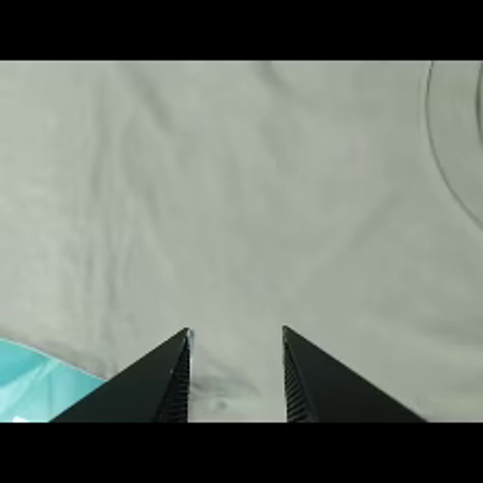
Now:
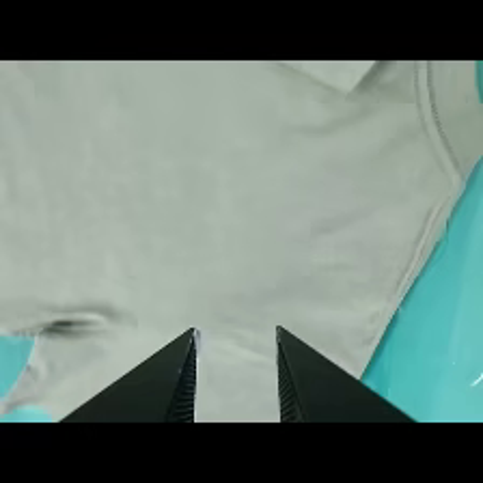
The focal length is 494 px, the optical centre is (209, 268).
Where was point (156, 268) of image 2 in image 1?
[232, 313]
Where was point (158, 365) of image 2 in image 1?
on the gripper
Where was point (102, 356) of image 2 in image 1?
hidden
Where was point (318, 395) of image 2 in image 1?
on the gripper
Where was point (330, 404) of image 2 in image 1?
on the gripper
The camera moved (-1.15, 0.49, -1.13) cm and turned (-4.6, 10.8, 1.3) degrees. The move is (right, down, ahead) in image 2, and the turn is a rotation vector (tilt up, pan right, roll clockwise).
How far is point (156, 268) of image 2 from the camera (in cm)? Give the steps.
Match in image 1: (232, 313)
Lens distortion: small
Without the rotation = (232, 313) rotated by (4.6, -10.8, -1.3) degrees = (139, 274)
Disparity in x = 139 − 156 = -17 px
Pixels from centre = 139 − 209 = -70 px
Depth = (focal length × move right − pixels from centre × move ahead) / disparity = (494 × (-1.15) − (-70) × (-1.13)) / (-17) = (-568.1 − 79.1) / (-17) = -647.2 / (-17) = 38.1 cm
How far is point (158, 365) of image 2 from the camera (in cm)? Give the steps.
Match in image 1: it moves with the camera, so can't triangulate
Estimated depth ≈ 13.3 cm
